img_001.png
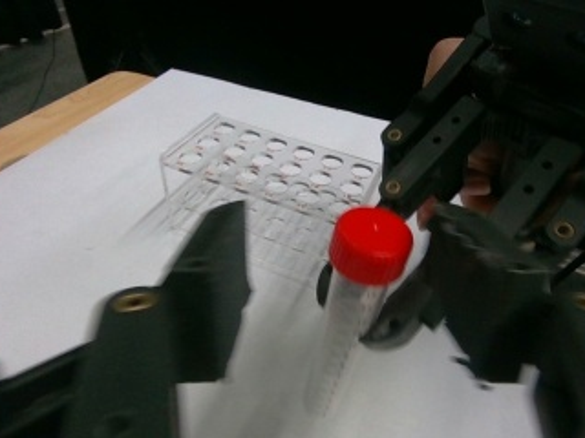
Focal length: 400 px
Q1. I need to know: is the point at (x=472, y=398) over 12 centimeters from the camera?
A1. yes

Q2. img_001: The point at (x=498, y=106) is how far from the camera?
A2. ~14.9 centimeters

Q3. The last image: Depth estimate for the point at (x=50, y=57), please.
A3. ~197.9 centimeters

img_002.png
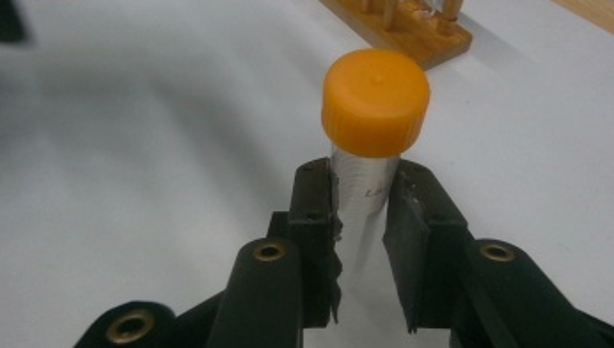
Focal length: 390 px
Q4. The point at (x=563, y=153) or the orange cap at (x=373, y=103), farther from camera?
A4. the point at (x=563, y=153)

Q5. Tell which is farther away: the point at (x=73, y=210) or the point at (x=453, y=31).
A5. the point at (x=453, y=31)

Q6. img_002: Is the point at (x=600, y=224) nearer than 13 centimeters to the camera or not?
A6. no

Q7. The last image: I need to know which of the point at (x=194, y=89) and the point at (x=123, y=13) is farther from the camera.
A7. the point at (x=123, y=13)

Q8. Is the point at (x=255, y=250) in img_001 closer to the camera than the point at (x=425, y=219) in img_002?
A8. no

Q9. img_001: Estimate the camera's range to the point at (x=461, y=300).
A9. ~8.2 centimeters

